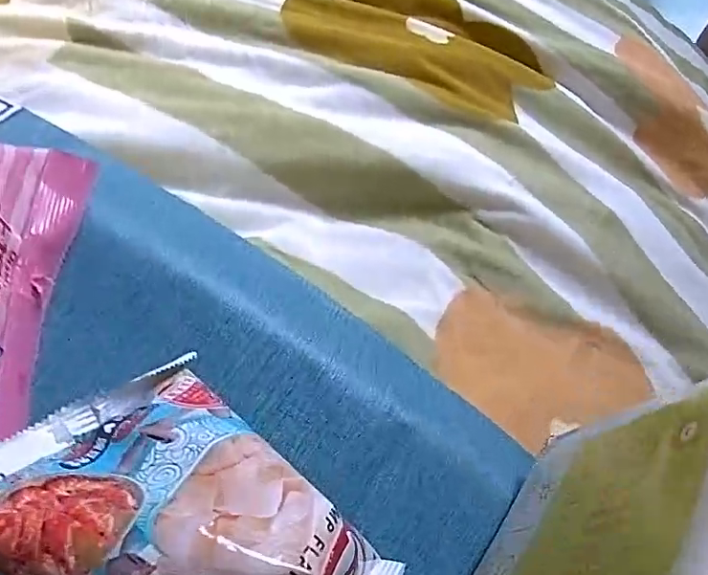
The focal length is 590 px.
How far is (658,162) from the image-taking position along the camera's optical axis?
659 millimetres

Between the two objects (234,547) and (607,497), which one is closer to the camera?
(234,547)

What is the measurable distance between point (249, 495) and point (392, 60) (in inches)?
19.96

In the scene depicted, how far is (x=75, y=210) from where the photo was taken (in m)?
0.19

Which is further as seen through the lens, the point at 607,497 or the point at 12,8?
the point at 12,8

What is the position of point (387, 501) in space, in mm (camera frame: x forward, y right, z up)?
(204, 14, -77)

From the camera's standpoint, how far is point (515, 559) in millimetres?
192

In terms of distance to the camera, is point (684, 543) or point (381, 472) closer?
point (684, 543)

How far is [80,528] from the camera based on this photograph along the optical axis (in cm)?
10.9

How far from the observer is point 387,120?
20.03 inches

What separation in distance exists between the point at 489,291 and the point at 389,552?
12.12 inches

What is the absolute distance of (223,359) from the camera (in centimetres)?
20.6

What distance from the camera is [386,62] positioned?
1.801ft

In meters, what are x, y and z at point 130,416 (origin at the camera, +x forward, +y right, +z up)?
(0.143, -0.058, -0.033)

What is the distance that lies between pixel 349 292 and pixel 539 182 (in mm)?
241

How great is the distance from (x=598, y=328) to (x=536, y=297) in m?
0.08

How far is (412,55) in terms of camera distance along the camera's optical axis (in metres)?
0.56
